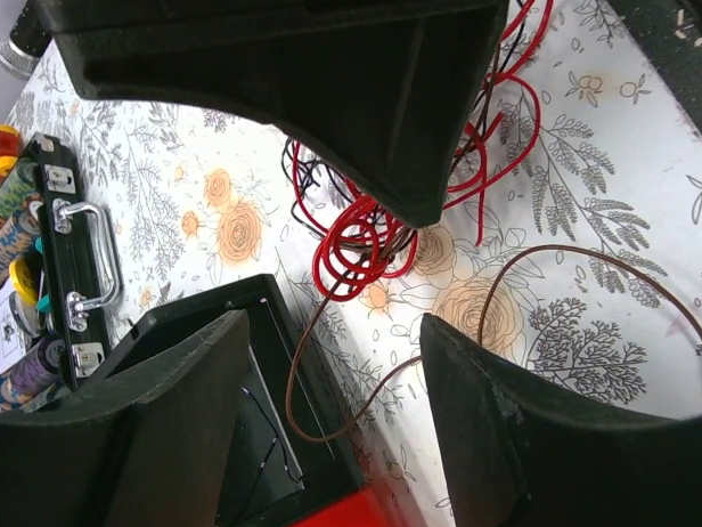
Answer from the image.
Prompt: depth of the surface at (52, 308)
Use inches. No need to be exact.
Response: 15

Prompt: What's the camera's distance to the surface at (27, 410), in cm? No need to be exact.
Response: 40

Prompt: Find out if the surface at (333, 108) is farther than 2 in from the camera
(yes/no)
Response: Yes

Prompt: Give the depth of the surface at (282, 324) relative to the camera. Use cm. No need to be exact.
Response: 23

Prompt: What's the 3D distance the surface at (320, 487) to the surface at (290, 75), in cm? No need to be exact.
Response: 17

